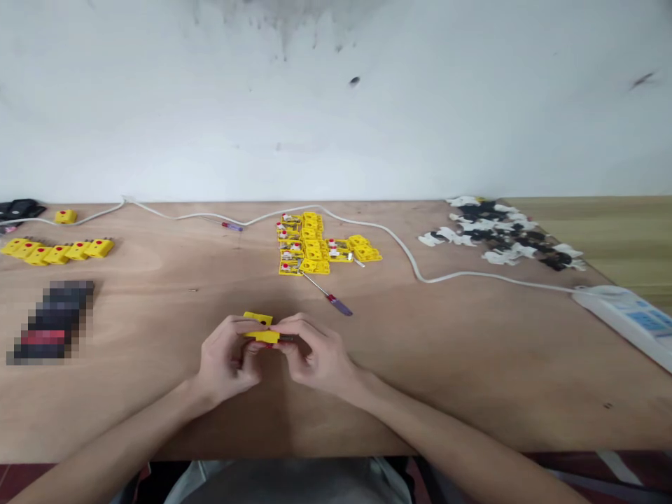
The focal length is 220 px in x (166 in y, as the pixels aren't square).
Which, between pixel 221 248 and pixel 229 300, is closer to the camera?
pixel 229 300

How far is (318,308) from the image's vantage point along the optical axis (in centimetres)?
40.2

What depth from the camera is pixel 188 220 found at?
17.59 inches

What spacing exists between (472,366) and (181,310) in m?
0.462

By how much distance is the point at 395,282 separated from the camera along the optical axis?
491 millimetres

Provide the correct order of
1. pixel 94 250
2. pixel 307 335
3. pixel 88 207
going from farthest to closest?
pixel 88 207
pixel 94 250
pixel 307 335

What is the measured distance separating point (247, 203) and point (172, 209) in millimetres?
196

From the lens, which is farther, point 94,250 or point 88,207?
point 88,207

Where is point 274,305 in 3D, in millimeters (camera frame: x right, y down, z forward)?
(-104, 126, 382)

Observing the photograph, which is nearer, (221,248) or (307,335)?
(307,335)

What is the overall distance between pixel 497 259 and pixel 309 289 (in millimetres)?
411

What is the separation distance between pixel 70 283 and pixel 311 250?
46.8cm

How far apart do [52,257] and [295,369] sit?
0.533 meters

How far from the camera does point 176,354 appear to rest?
282mm

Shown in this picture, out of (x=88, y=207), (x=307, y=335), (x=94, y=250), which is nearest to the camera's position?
(x=307, y=335)

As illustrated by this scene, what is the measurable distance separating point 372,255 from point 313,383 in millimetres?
330

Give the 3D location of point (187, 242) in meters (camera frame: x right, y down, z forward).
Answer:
(-0.310, -0.029, 0.409)

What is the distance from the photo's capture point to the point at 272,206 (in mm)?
558

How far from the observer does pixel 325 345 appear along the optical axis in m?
0.259

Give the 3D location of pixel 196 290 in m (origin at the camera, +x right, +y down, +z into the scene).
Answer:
(-0.247, 0.095, 0.352)

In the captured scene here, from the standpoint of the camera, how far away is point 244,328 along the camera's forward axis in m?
0.245

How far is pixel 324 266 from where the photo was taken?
0.461 meters

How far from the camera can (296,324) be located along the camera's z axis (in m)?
0.260
